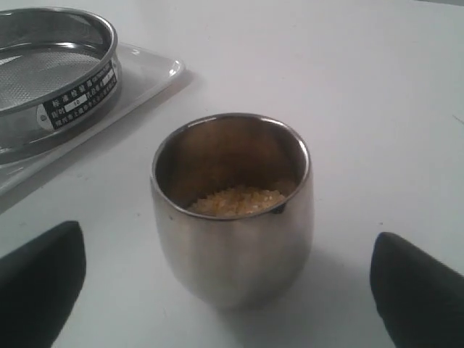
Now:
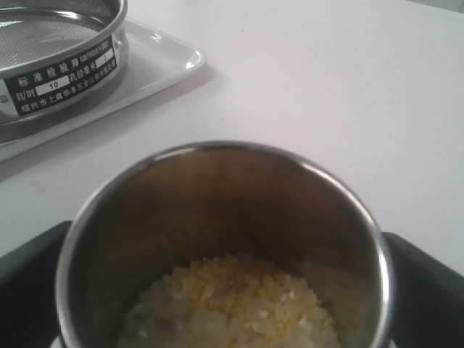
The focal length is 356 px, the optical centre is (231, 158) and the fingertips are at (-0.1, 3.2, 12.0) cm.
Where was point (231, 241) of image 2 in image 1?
[229, 180]
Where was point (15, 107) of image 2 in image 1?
[51, 123]
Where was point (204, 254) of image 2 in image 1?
[214, 190]
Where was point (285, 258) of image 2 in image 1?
[264, 181]
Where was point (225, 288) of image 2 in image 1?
[231, 201]
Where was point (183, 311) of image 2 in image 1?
[212, 215]
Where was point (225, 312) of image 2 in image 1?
[233, 210]
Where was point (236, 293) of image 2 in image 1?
[238, 202]
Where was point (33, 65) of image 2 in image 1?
[62, 90]
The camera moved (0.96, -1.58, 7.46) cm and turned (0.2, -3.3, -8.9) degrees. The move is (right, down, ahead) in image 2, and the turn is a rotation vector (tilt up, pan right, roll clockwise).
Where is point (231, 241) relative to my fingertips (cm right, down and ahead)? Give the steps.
In image 1: (229, 180)
Lens distortion: small
With the camera's turn undone = (229, 180) rotated by (-0.2, 3.3, 8.9) degrees = (246, 182)
Disparity in y = 182 − 241 = -59 px
Pixels from centre = 182 − 158 = 24 px
Depth = (focal length × move down − pixels from centre × move ahead) / disparity = (356 × (-1.58) − 24 × 7.46) / (-59) = (-562.48 − 179.04) / (-59) = -741.52 / (-59) = 12.6 cm
Right of the camera = (x − centre x) × depth / focal length = (231 − 231) × 12.6 / 356 = 0.0 cm
Down from the camera = (y − centre y) × depth / focal length = (241 − 158) × 12.6 / 356 = 2.9 cm
From the fingertips = (right, down, depth) − fingertips = (0.0, 2.9, 12.6) − (-0.1, 3.2, 12.0) = (0.1, -0.3, 0.6) cm
Between the fingers? maybe
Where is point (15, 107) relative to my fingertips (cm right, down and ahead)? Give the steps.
In image 1: (51, 123)
Lens distortion: small
With the camera's turn undone = (51, 123) rotated by (-0.2, 3.3, 8.9) degrees = (83, 100)
Disparity in x = 83 − 15 = 68 px
Pixels from centre = 83 − 231 = -148 px
Depth = (focal length × move right − pixels from centre × move ahead) / disparity = (356 × 0.96 − (-148) × 7.46) / 68 = (341.76 − (-1104.08)) / 68 = 1445.84 / 68 = 21.3 cm
Right of the camera ≈ -12.8 cm
Down from the camera ≈ -3.0 cm
From the fingertips = (right, down, depth) − fingertips = (-12.8, -3.0, 21.3) − (-0.1, 3.2, 12.0) = (-12.7, -6.2, 9.3) cm
Between the fingers? no
